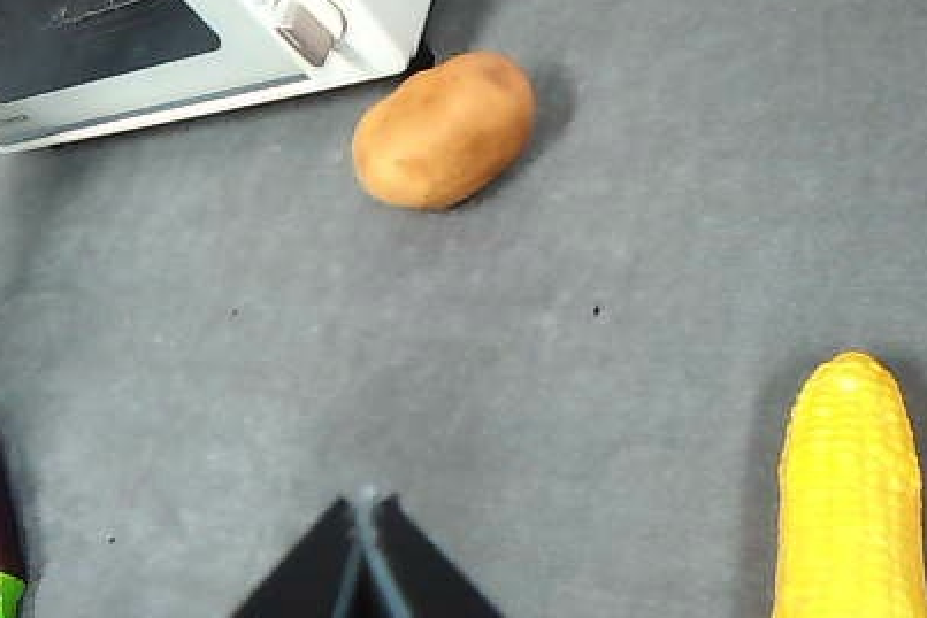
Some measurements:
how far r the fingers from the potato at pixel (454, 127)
Around 0.36 m

